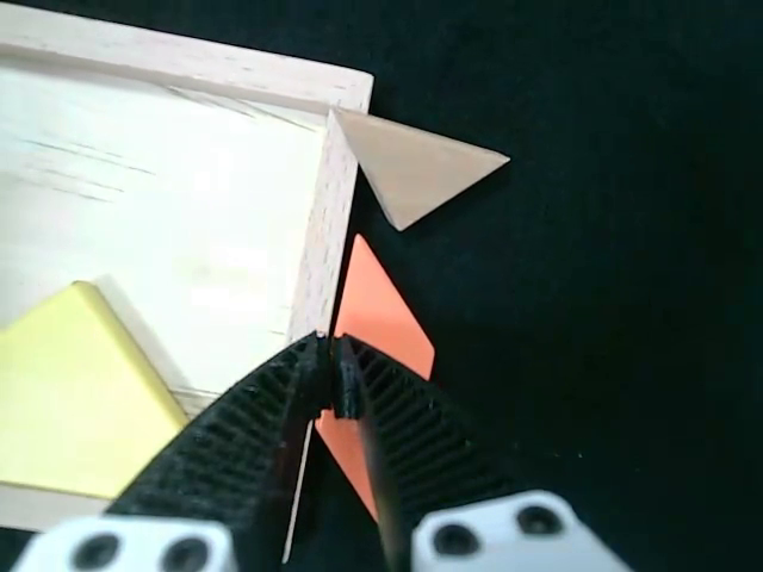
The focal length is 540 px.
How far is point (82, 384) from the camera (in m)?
0.134
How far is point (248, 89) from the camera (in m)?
0.140
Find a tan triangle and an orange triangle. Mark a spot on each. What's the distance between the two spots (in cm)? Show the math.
Tan triangle: at (417, 169), depth: about 14.1 cm
Orange triangle: at (374, 315), depth: about 14.2 cm
Gap across the image: about 4.0 cm
Depth gap = 14.2 - 14.1 = 0.1 cm
Distance = sqrt(gap across the image^2 + depth gap^2) = sqrt(4.0^2 + 0.1^2) = 4.0 cm
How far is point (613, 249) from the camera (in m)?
0.147
